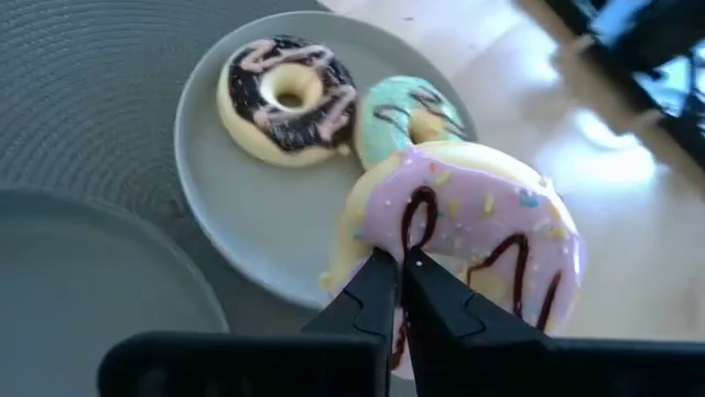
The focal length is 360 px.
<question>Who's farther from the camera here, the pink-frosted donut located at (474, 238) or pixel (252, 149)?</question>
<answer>Pixel (252, 149)</answer>
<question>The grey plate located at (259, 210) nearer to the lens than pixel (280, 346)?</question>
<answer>No</answer>
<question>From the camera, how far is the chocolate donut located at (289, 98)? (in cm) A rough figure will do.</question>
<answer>21 centimeters</answer>
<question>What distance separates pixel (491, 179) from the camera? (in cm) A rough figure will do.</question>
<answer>9 centimeters</answer>
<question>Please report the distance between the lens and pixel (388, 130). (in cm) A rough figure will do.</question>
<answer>21 centimeters</answer>
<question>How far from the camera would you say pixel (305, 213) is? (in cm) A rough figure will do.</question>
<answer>22 centimeters</answer>
